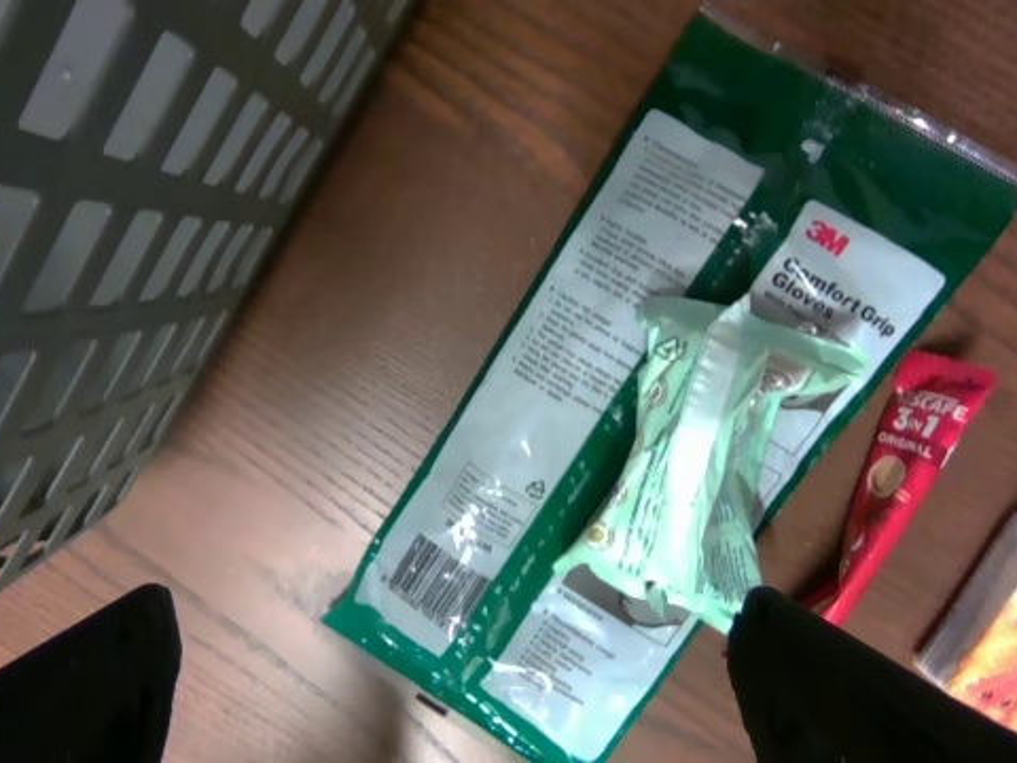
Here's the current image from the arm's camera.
Prompt: the barcode broader than 50 millimetres
True or false?
Response: False.

Prompt: Which sits in front relative to the camera, the pale green packet or the barcode?
Response: The pale green packet.

Prompt: From the pale green packet near (666, 543), how far is the barcode near (435, 583), in mm?
Response: 102 millimetres.

